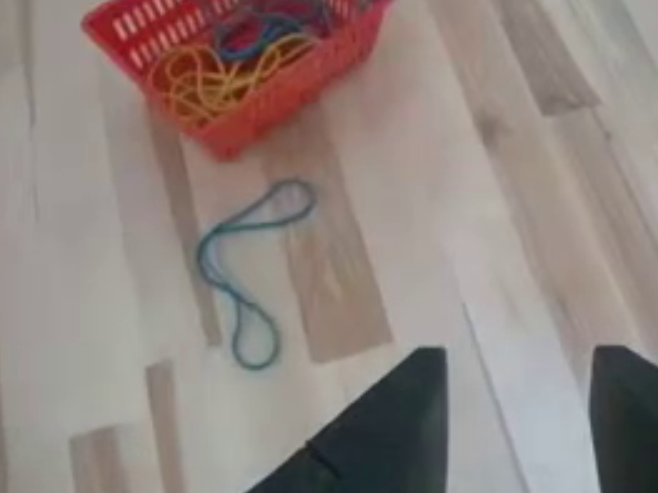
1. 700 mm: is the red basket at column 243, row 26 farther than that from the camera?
No
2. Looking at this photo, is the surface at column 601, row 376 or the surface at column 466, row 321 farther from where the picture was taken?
surface at column 466, row 321
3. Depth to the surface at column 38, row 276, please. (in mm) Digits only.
487
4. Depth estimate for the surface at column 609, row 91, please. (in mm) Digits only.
507
